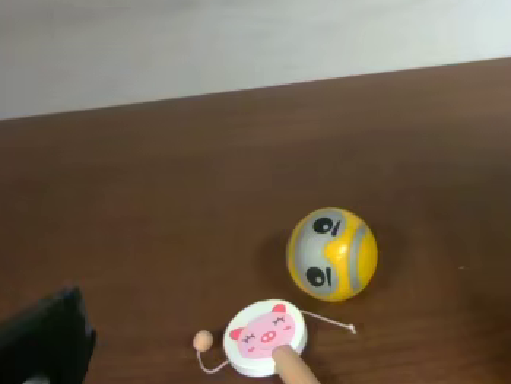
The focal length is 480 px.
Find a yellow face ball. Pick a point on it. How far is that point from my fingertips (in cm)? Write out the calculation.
Where the fingertips would meet: pixel (315, 311), depth: about 9.5 cm
Yellow face ball: pixel (333, 243), depth: about 28.2 cm
Ahead = object depth - fingertip depth = 28.2 - 9.5 = 18.7 cm
Right of the fingertips: about 0.9 cm
Down from the fingertips: about 2.5 cm
Straight-line distance = sqrt(ahead^2 + right^2 + down^2) = sqrt(18.7^2 + 0.9^2 + 2.5^2) = 18.9 cm
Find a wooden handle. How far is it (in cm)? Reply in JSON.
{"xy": [297, 375], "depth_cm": 25.5}
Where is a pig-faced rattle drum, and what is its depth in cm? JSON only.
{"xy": [264, 333], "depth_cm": 28.3}
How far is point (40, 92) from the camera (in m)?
0.645
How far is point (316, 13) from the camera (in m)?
0.597
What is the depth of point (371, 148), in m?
0.473
